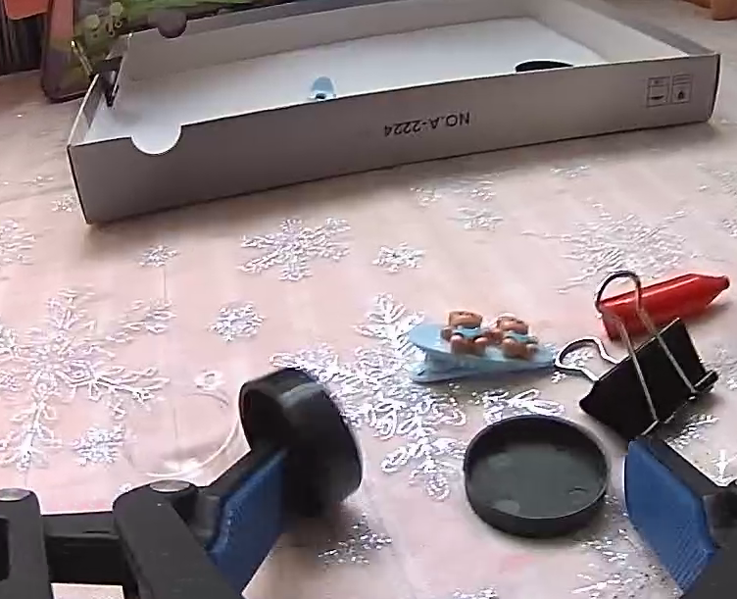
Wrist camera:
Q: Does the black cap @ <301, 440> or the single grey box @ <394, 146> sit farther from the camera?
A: single grey box
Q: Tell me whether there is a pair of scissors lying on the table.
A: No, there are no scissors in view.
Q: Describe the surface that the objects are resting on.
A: A pale pink surface with silvery snowflakes
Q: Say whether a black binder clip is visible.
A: Yes, on the right
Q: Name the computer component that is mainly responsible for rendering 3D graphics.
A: The graphics processing unit (GPU)
